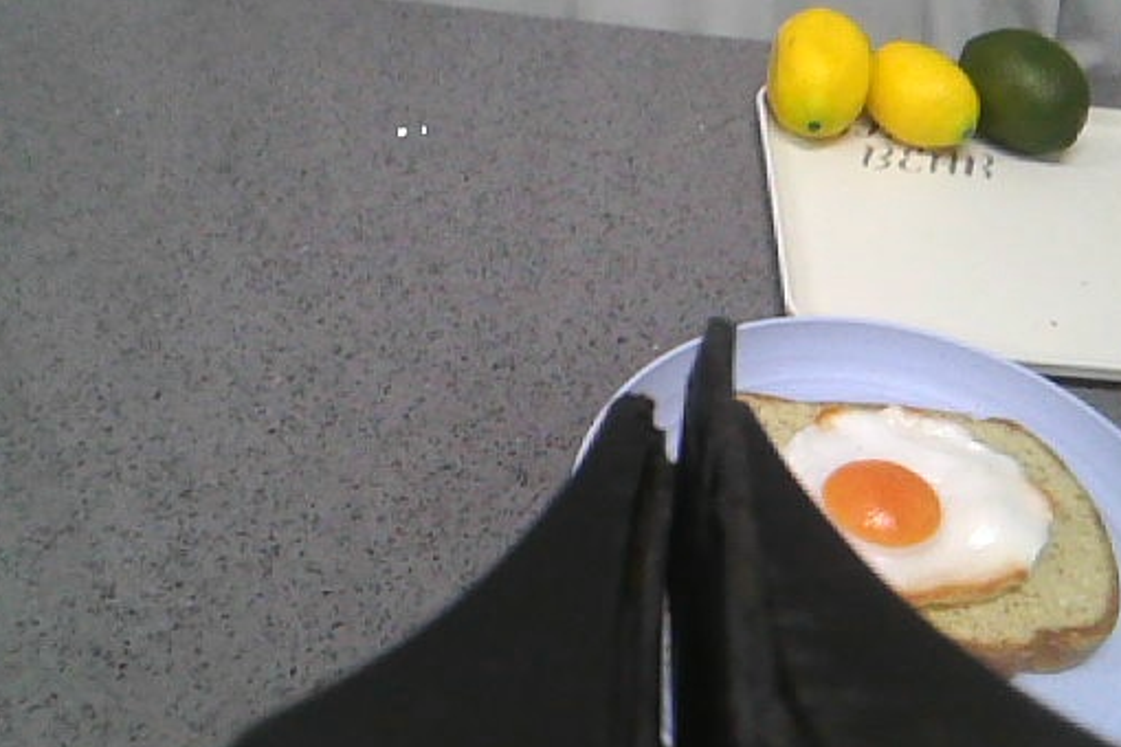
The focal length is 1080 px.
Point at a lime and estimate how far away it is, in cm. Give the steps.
Position in the image: (1034, 91)
Edge pixels: (1012, 30), (1045, 153)
Apparent size = sqrt((1045 - 1012)**2 + (153 - 30)**2) = 127 px
Physical size ~ 7.6 cm
Distance from the camera = focal length * physical size / apparent size = 1080 * 7.6 / 127 = 64.6 cm
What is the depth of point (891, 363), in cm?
45.3
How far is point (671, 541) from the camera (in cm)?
11.1
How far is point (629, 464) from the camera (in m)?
0.104
